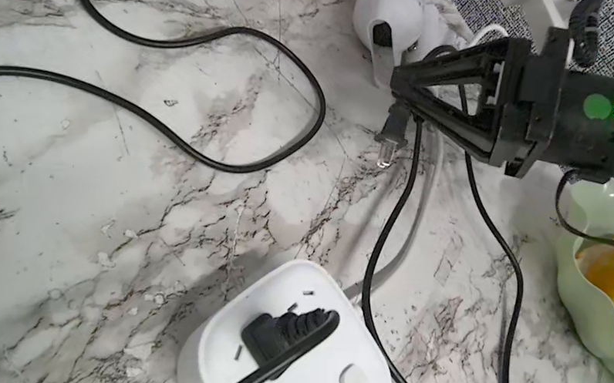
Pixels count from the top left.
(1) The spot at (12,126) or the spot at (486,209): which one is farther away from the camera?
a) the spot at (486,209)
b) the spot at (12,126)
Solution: a
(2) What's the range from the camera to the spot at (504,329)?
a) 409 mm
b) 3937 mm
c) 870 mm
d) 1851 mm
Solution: a
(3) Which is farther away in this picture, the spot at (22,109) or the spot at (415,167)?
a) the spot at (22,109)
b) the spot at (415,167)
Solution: b
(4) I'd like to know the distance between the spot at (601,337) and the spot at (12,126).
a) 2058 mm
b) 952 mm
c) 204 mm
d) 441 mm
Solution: d
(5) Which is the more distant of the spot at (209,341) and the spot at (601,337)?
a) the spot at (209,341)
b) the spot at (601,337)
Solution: b
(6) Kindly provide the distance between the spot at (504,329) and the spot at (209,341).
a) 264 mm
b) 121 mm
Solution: a
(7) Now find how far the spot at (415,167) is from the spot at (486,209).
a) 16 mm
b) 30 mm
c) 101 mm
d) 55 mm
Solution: c
